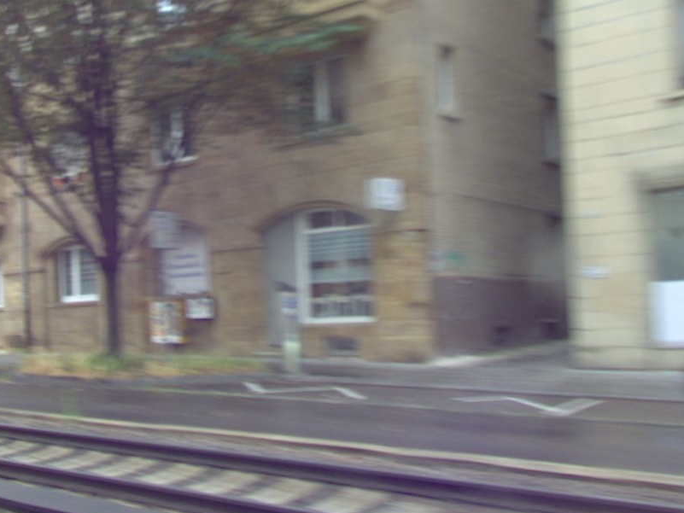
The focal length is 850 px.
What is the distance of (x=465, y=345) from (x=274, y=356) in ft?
13.8

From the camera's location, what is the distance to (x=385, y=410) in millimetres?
12353

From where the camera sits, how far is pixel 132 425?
431 inches

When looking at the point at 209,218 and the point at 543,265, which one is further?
the point at 543,265

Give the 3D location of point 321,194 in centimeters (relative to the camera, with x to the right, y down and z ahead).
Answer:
(-48, -130, 1872)

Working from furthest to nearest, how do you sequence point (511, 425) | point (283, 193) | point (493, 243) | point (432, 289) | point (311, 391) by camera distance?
point (493, 243)
point (283, 193)
point (432, 289)
point (311, 391)
point (511, 425)

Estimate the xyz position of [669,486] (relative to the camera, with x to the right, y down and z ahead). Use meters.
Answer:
(5.31, 3.70, 14.94)

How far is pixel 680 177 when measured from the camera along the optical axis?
15061 mm

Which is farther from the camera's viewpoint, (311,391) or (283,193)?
(283,193)

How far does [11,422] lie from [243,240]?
9.42 m

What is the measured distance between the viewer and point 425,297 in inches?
689

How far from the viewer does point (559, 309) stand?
2431 centimetres

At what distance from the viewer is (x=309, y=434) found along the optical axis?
9.99 metres

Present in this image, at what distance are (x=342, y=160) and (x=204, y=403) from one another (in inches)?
274

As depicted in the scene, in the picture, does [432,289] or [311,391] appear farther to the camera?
[432,289]

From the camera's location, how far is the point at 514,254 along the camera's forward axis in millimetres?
21667

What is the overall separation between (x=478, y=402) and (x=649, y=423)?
2.67 metres

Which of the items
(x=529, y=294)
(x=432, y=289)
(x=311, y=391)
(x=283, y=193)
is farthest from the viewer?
(x=529, y=294)

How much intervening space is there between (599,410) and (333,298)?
806cm

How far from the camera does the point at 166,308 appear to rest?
2074 centimetres

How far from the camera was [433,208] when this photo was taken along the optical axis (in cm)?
1807

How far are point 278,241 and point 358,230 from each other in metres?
2.09

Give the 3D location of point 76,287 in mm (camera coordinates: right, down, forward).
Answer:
(-7538, 818, 23456)
